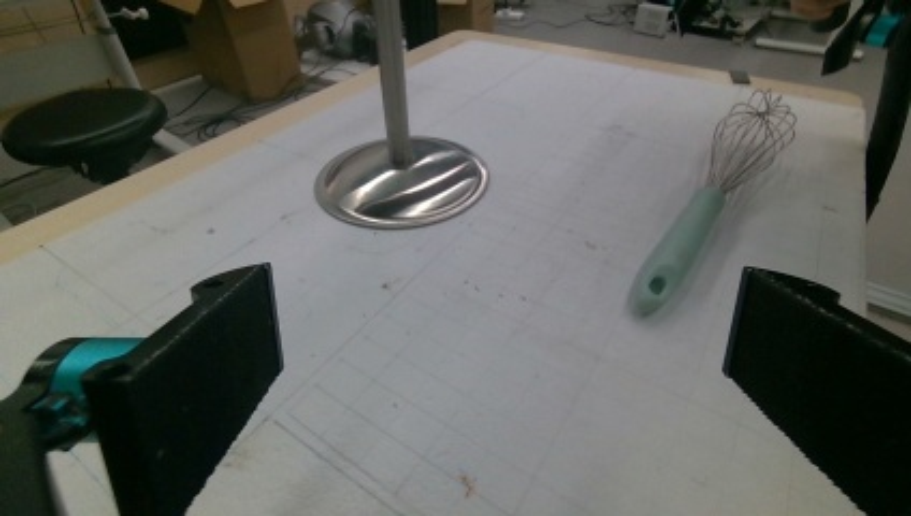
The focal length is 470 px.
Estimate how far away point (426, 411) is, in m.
0.237
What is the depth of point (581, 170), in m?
0.413
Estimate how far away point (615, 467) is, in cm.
21.3
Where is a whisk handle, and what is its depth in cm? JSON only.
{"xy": [669, 263], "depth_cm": 28.5}
